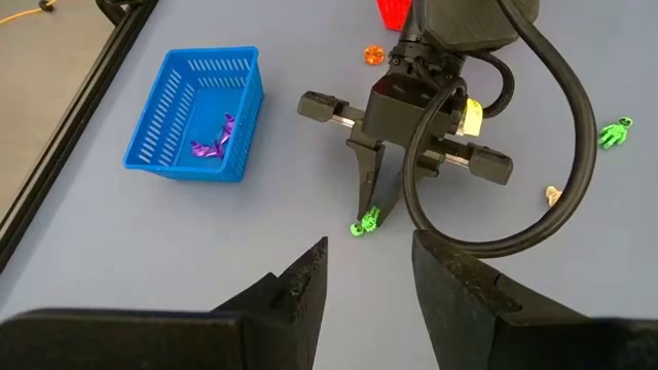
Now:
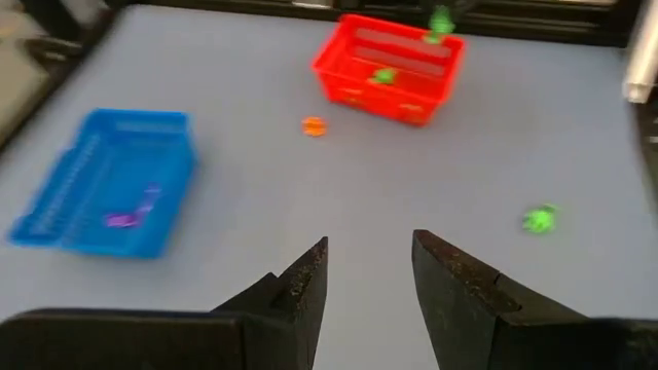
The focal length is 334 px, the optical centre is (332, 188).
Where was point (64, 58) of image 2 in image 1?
[130, 7]
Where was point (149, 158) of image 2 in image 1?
[222, 94]
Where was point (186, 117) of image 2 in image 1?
[254, 51]
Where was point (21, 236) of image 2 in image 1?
[134, 162]
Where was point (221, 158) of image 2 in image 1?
[288, 91]
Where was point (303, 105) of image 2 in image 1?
[362, 34]
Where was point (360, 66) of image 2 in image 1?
out of view
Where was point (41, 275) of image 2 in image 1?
[149, 198]
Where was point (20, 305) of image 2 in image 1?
[138, 221]
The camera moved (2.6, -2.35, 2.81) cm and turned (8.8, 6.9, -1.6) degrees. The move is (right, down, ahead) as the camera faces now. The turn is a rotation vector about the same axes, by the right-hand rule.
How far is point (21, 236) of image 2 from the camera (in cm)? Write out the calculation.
Same point in image 1: (134, 162)
Lens distortion: small
Corrected for the turn = (134, 162) rotated by (-8.8, -6.9, 1.6) degrees = (76, 207)
Disparity in x = 76 − 21 = 55 px
Pixels from centre = 76 − 332 = -256 px
Depth = (focal length × move right − pixels from centre × move ahead) / disparity = (334 × 2.6 − (-256) × 2.81) / 55 = (868.4 − (-719.36)) / 55 = 1587.76 / 55 = 28.9 cm
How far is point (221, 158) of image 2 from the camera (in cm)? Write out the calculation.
Same point in image 1: (288, 91)
Lens distortion: small
Corrected for the turn = (288, 91) rotated by (-8.8, -6.9, 1.6) degrees = (250, 141)
Disparity in x = 250 − 221 = 29 px
Pixels from centre = 250 − 332 = -82 px
Depth = (focal length × move right − pixels from centre × move ahead) / disparity = (334 × 2.6 − (-82) × 2.81) / 29 = (868.4 − (-230.42)) / 29 = 1098.82 / 29 = 37.9 cm
